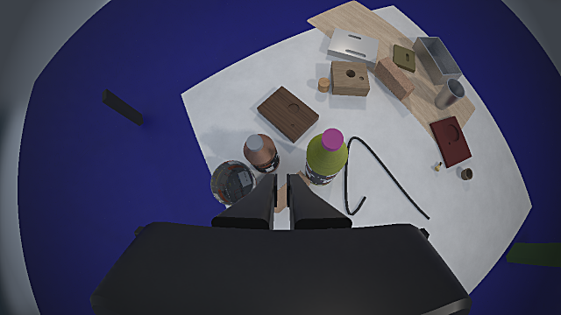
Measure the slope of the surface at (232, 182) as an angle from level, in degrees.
0
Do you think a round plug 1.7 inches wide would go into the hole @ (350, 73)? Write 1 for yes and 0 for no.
0
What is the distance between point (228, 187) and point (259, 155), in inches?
6.1
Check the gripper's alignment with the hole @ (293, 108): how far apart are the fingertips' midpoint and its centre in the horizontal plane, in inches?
9.2
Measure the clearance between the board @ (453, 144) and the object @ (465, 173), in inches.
0.9
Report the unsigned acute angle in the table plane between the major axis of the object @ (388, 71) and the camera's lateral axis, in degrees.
60
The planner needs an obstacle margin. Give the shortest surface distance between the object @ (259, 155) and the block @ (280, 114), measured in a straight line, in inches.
1.7
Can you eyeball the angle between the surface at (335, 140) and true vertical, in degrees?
90
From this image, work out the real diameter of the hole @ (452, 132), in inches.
2.1
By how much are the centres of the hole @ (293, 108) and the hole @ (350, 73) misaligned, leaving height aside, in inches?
7.2
